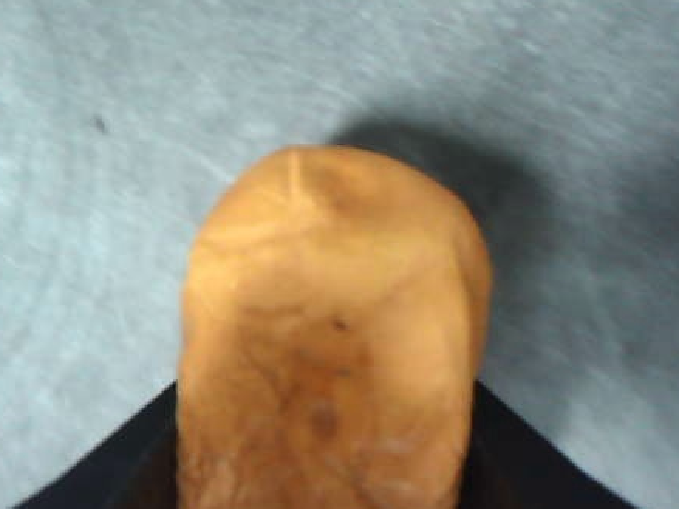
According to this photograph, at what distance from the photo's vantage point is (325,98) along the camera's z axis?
0.142 m

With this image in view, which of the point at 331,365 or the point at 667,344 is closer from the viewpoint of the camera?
the point at 331,365

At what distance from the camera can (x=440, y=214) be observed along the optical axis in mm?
107

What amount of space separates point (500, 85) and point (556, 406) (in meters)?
0.063

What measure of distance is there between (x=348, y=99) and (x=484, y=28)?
29mm

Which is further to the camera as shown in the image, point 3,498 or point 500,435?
point 3,498

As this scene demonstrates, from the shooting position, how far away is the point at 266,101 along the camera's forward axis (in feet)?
0.476

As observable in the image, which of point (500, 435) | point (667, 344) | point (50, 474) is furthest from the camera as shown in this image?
point (50, 474)

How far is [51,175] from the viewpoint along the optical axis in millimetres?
161

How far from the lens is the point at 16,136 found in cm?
16.3

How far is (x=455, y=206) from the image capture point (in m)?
0.111

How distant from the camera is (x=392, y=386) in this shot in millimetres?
97

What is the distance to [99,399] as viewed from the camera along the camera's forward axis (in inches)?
6.52

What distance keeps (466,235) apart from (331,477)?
0.134 ft

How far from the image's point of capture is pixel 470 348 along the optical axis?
0.102 metres

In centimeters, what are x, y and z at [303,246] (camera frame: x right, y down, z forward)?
(-0.5, -0.1, 10.4)

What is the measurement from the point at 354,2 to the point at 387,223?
2.22 inches

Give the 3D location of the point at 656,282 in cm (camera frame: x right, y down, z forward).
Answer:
(5.8, 0.5, 13.0)

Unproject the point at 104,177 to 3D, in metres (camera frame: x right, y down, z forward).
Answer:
(-0.054, -0.018, 0.158)

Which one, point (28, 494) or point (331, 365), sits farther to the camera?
point (28, 494)

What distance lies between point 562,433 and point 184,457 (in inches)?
2.99

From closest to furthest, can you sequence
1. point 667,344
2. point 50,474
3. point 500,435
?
point 500,435 → point 667,344 → point 50,474

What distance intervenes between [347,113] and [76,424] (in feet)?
0.326
